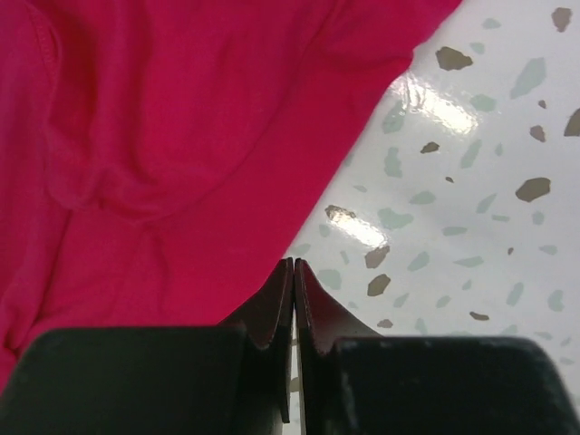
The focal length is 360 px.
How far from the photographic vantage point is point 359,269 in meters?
0.246

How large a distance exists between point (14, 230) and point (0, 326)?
0.086 meters

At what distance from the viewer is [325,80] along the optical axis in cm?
19.4

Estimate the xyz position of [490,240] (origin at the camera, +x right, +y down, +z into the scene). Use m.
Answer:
(0.124, 0.011, 0.227)

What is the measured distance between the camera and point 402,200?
0.222 m

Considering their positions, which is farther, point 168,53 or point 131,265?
point 131,265

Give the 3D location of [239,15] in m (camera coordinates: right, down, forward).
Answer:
(-0.030, -0.108, 0.185)

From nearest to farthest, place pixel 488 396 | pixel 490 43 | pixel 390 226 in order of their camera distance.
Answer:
1. pixel 488 396
2. pixel 490 43
3. pixel 390 226

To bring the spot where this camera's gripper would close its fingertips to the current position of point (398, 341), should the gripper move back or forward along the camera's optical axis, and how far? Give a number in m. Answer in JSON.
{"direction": "back", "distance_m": 0.116}

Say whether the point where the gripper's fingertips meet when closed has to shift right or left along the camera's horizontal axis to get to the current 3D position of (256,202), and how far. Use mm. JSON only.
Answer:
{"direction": "left", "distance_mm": 24}

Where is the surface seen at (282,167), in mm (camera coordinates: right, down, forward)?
(-9, -34, 218)

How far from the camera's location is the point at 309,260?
9.74 inches

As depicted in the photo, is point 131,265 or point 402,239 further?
point 131,265

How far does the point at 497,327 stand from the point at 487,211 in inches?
3.64

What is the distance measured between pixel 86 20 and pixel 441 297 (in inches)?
10.90

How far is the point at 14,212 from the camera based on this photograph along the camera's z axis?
255 mm

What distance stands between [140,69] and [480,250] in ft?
0.773

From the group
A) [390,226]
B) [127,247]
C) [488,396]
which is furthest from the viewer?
[127,247]

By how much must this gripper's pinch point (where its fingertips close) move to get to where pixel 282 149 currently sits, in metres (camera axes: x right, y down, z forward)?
(-0.008, -0.062, 0.064)

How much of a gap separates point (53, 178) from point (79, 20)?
0.091 metres

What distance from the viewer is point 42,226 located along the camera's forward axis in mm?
256

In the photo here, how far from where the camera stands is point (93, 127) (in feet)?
0.669

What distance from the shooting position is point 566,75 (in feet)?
0.606

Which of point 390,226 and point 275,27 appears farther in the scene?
point 390,226

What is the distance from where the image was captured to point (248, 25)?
18.6 cm

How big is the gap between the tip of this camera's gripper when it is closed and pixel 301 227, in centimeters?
8.5

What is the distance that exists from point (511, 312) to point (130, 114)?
28.1cm
